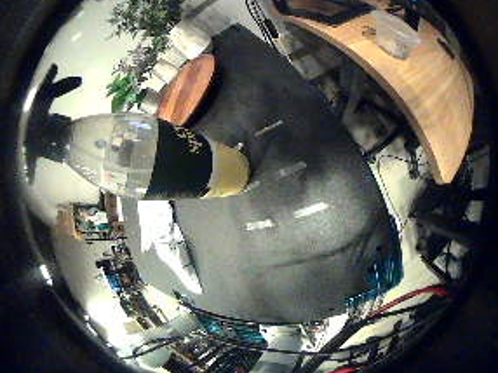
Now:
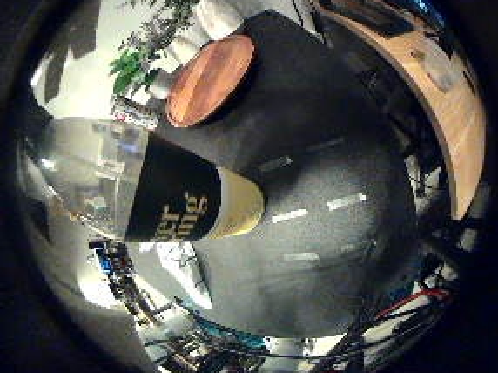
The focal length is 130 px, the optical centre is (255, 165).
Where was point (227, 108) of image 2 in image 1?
[199, 113]
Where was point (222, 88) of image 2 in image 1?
[195, 97]
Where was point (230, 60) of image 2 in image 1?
[201, 73]
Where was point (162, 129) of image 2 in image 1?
hidden
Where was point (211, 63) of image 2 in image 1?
[187, 78]
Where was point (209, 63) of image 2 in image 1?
[186, 78]
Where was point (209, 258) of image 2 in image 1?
[195, 240]
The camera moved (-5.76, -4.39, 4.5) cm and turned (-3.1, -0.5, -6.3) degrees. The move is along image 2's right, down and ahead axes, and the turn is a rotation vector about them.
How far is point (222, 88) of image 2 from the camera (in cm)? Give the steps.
Match in image 1: (195, 97)
Lens distortion: too large to triangulate
Depth ≈ 20.6 cm
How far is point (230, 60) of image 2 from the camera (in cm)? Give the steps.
Match in image 1: (201, 73)
Lens distortion: too large to triangulate
Depth ≈ 21.3 cm
